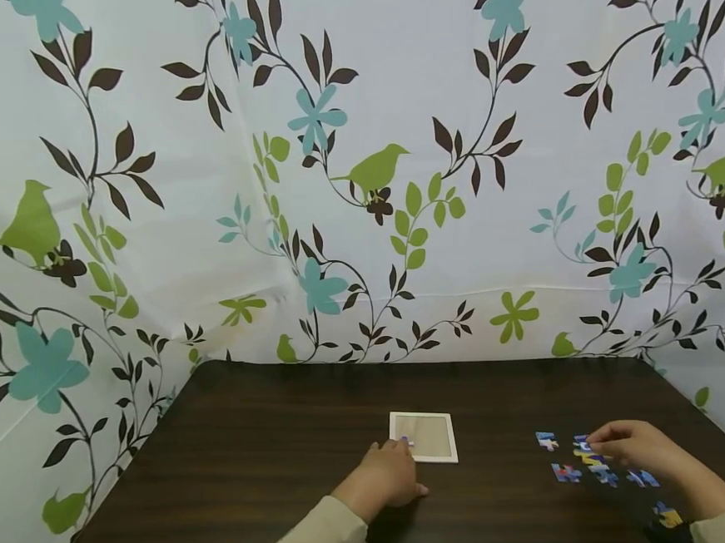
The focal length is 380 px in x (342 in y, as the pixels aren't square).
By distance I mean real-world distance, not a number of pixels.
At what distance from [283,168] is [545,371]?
698 mm

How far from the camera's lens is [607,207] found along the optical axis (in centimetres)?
60.8

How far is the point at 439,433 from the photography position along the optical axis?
0.65 meters

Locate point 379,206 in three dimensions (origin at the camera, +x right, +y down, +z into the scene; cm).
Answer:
(2.7, -11.1, 58.6)

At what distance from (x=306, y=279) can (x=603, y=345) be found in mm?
633

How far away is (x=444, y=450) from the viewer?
609mm

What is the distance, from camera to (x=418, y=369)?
0.83 metres

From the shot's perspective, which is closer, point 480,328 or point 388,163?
point 388,163

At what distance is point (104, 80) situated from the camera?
470 mm

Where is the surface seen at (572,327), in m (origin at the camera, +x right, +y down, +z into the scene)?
(0.425, 0.125, 0.751)

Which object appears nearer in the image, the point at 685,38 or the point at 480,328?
the point at 685,38

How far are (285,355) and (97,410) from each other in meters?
0.33

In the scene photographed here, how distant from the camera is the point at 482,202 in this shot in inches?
23.65

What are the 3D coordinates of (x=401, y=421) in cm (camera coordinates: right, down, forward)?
(7.0, 29.8, 67.5)

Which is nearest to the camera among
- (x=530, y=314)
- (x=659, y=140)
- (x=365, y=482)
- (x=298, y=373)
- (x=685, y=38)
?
(x=365, y=482)

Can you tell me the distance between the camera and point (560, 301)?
71.5 centimetres

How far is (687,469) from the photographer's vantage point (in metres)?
0.42

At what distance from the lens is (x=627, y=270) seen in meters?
0.67

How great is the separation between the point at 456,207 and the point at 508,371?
0.45 metres

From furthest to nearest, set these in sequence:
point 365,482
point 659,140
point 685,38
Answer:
point 659,140
point 685,38
point 365,482

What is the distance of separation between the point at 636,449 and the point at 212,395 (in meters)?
0.71

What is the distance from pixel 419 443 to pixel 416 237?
1.245 feet

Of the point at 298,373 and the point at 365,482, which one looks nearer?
the point at 365,482
